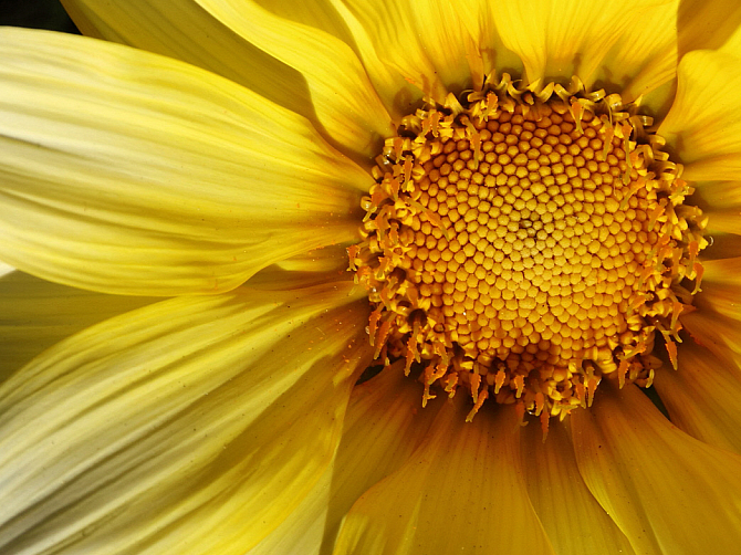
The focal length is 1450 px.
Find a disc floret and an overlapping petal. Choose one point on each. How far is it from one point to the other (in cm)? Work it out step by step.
Disc floret: pixel (529, 244), depth ≈ 10.6 cm
Overlapping petal: pixel (103, 159), depth ≈ 9.0 cm
Gap in the image plane ≈ 2.9 cm
Depth gap = 10.6 − 9.0 = 1.6 cm
Straight-line distance = √(gap in the image plane² + depth gap²) = √(2.9² + 1.6²) = 3.3 cm
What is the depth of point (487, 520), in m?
0.099
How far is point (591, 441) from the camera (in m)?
0.107
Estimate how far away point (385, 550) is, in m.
0.096
